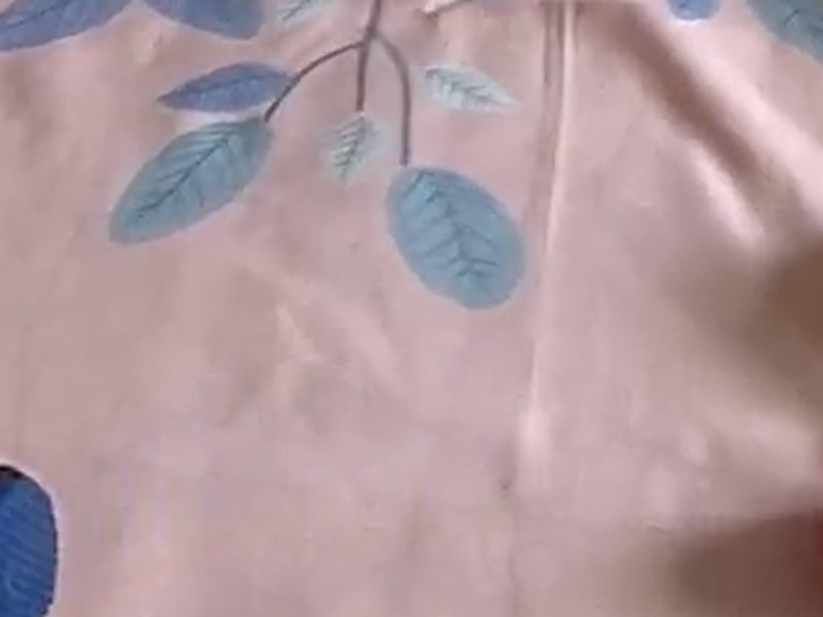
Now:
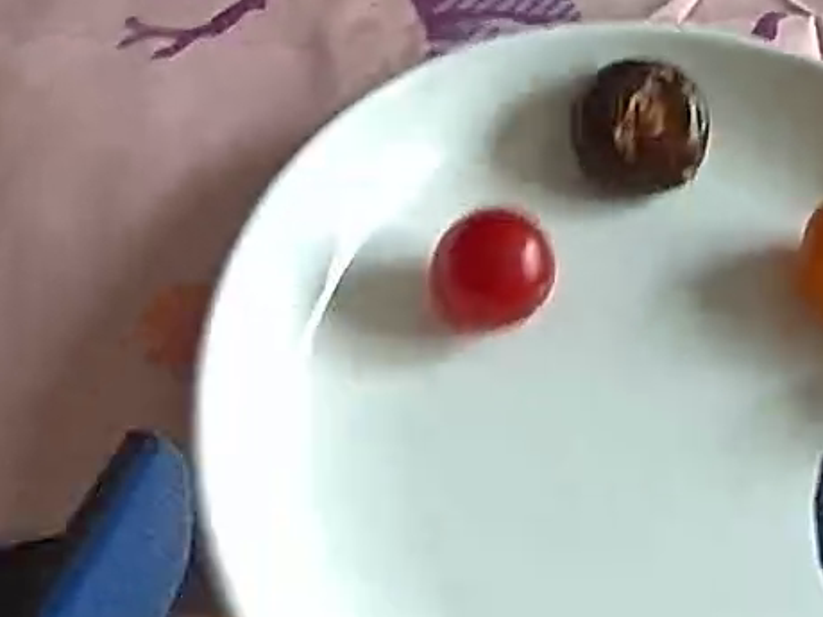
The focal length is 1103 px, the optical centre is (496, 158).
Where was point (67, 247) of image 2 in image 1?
out of view
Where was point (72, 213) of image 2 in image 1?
out of view
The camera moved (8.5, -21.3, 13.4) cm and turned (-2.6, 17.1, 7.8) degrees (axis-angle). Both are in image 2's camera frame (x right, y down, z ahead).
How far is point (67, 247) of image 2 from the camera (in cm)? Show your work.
In image 1: out of view, so can't triangulate
Depth by eye ~ 28.0 cm
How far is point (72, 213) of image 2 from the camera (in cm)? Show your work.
In image 1: out of view, so can't triangulate
Depth by eye ~ 28.7 cm
